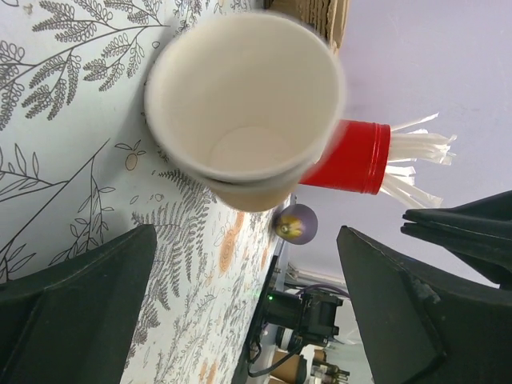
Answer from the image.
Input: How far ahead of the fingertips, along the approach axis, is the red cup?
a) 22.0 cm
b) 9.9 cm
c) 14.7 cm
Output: a)
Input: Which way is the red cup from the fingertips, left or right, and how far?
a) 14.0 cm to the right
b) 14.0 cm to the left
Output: a)
